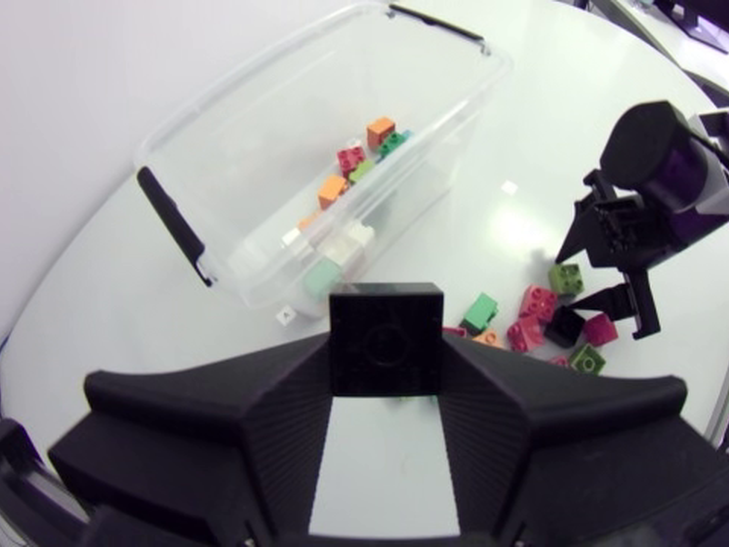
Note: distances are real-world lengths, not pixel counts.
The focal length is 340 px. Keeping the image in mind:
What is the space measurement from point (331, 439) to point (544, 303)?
0.244 meters

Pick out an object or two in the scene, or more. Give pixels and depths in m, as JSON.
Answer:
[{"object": "container", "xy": [263, 137], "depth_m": 0.311}, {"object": "black brick", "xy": [386, 338], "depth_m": 0.097}]

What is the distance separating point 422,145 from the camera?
0.652 ft

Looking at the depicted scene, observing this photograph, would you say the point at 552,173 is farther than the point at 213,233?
Yes

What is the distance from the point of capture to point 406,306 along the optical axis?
0.315 ft

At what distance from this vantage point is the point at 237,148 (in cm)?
29.7

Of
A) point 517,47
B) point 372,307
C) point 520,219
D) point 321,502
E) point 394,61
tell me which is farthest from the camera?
point 517,47

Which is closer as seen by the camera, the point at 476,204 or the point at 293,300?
the point at 293,300

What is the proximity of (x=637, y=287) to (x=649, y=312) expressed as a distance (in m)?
0.024

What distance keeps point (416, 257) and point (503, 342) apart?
0.414 ft

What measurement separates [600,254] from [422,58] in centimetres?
25.2

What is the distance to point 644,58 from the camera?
48.4 centimetres

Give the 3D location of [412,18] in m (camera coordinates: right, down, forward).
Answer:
(0.042, -0.236, 0.255)

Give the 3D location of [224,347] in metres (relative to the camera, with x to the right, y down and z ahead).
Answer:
(-0.151, 0.080, 0.343)

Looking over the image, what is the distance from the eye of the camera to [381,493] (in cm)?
27.7

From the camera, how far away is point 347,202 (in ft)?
0.601

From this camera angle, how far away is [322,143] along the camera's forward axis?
376 millimetres

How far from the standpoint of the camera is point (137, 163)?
0.215m
